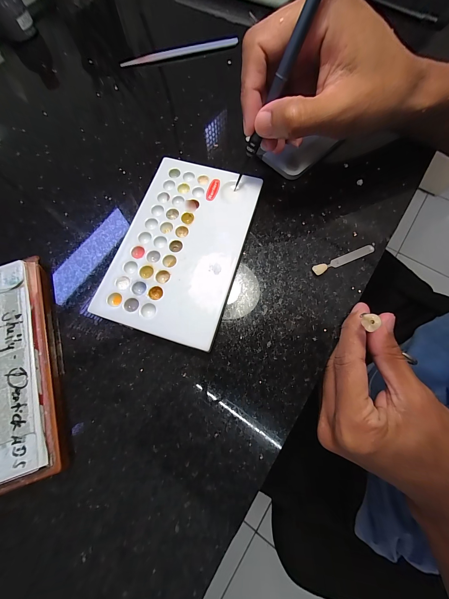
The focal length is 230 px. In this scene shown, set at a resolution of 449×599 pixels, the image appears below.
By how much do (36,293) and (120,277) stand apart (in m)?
0.07

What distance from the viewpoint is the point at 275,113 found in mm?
145

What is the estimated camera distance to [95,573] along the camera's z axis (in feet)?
0.42

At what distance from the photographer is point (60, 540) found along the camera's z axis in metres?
0.13

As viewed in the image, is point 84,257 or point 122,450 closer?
point 122,450

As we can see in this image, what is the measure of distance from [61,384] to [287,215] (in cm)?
21.9

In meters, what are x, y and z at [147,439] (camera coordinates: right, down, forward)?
(-0.051, 0.091, 0.150)

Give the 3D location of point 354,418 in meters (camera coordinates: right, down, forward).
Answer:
(0.076, 0.070, 0.135)

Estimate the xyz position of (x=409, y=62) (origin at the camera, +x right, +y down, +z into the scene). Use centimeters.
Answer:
(11.6, -14.9, 14.5)

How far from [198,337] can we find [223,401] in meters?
0.05

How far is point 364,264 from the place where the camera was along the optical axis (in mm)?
186

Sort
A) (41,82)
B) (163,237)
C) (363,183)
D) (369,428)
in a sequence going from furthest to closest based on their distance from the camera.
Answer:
(41,82) > (363,183) > (163,237) > (369,428)

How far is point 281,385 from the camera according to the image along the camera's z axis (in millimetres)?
159

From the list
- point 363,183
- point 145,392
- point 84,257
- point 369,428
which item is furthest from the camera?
point 84,257

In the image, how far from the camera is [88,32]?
1.162ft

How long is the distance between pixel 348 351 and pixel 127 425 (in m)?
0.15

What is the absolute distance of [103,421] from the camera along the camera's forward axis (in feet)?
0.51

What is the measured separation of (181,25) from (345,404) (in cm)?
58.9

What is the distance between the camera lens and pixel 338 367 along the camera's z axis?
0.15 meters

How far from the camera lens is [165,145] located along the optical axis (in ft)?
0.75

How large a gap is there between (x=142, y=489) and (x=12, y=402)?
99mm

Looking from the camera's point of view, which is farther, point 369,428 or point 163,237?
point 163,237

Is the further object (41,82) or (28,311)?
(41,82)
